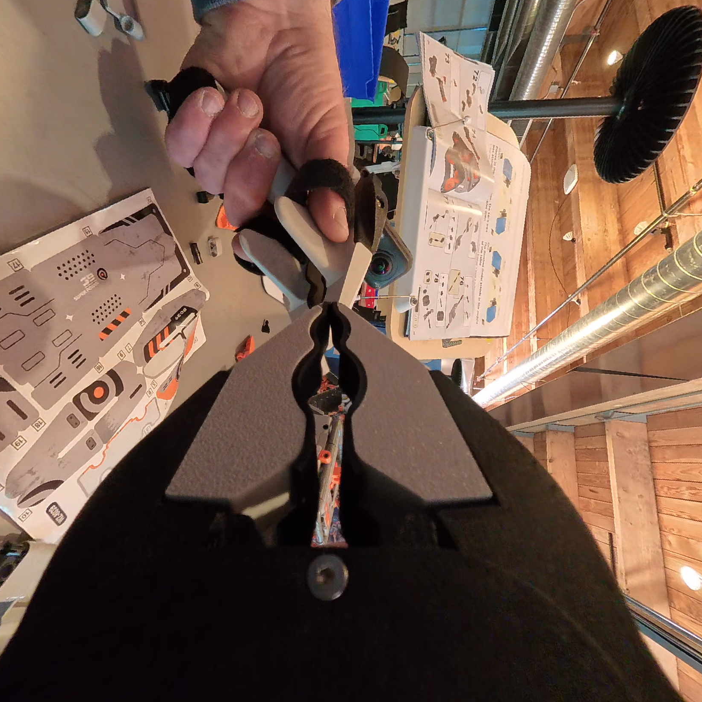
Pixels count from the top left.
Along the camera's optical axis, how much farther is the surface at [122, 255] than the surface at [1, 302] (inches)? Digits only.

2.2

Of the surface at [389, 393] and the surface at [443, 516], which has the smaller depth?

surface at [443, 516]

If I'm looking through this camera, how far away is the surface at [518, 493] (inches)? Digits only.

2.7

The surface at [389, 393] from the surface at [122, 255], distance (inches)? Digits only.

7.3

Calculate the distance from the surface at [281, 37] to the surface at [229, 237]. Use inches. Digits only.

6.9

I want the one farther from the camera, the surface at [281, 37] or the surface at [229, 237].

surface at [229, 237]

